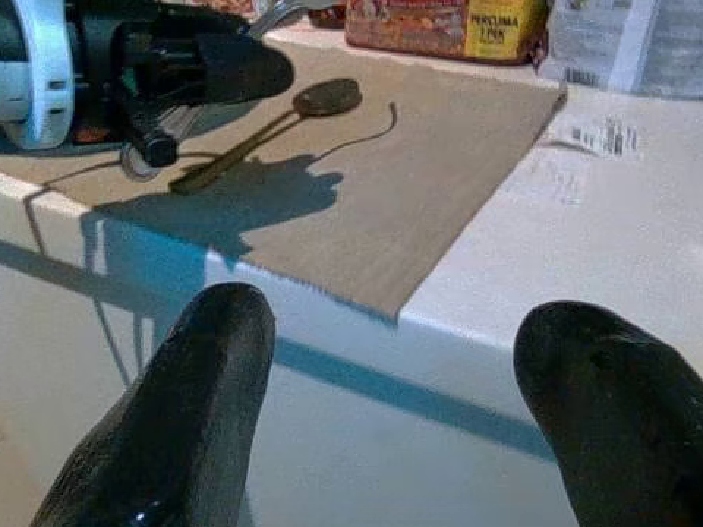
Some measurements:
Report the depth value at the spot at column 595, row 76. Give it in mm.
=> roughly 479 mm
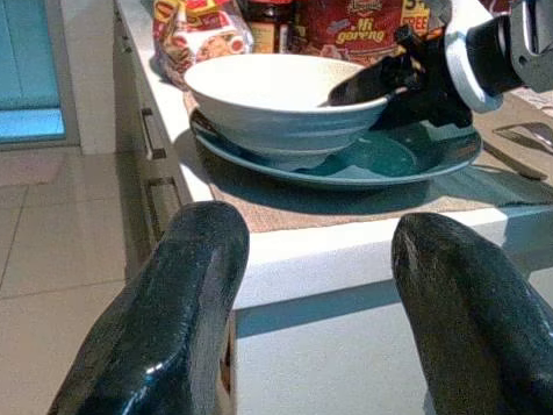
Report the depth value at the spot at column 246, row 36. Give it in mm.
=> roughly 602 mm
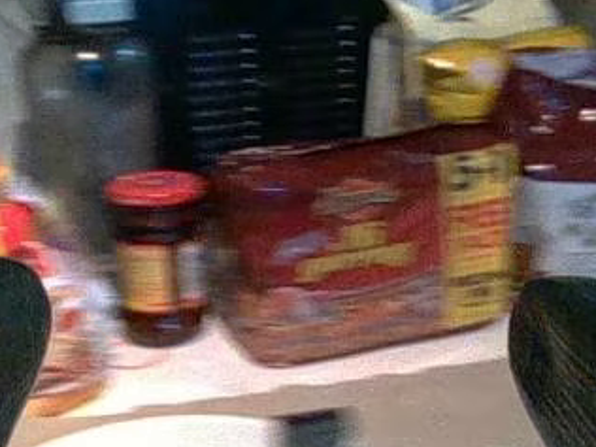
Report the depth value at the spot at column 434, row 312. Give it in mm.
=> roughly 507 mm
